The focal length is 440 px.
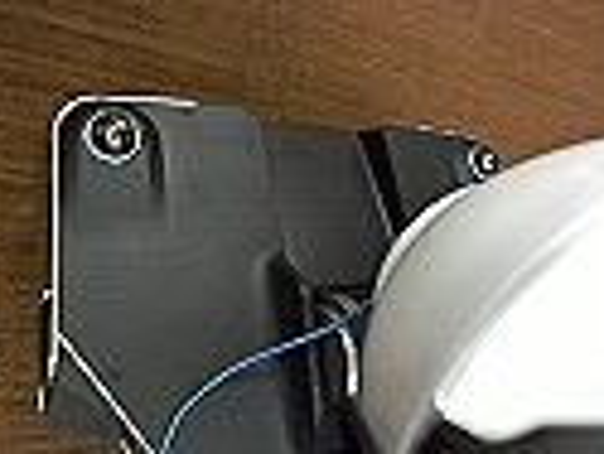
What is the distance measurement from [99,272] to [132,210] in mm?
72

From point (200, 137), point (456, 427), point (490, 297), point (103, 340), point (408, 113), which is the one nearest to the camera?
point (456, 427)

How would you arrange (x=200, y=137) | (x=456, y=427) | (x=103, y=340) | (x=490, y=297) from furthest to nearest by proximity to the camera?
(x=200, y=137) > (x=103, y=340) > (x=490, y=297) > (x=456, y=427)

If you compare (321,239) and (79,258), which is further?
(321,239)

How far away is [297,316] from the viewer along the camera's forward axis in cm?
44.3

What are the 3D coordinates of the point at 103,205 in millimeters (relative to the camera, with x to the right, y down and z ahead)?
(-200, -22, 440)

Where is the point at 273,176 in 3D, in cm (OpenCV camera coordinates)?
(-3.8, -6.7, 57.8)

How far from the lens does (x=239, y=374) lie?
0.428m

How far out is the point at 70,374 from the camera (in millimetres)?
382

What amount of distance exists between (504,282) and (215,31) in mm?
793

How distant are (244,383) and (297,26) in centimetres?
68.8

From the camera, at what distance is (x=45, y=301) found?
42.0cm

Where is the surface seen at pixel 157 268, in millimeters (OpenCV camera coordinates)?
(-146, 41, 439)

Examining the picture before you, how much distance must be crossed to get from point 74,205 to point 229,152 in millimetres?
177

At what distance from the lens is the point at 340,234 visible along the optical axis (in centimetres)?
58.5

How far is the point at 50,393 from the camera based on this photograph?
392 mm

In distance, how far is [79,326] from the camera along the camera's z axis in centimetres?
39.4

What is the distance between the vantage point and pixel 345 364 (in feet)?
1.349

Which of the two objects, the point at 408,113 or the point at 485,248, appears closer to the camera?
the point at 485,248

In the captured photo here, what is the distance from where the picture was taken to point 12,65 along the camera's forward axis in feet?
2.270

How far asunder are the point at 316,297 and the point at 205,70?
20.02 inches

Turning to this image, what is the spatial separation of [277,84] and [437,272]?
67.6 cm

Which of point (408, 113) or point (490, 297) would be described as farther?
point (408, 113)
